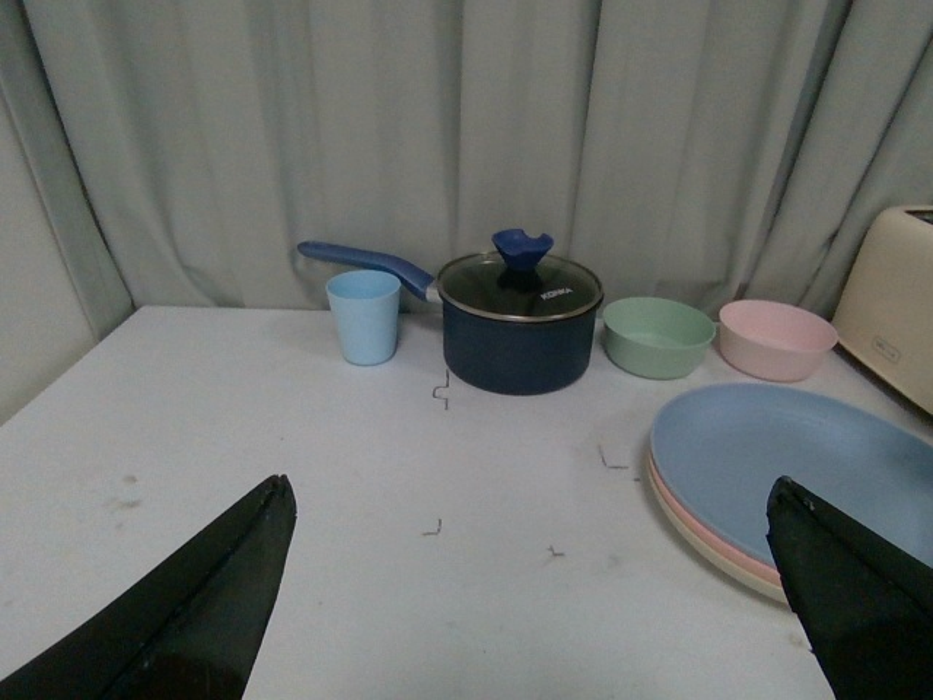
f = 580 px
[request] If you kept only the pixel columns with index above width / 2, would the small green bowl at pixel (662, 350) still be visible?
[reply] yes
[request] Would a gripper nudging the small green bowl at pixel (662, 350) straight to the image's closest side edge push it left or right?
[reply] right
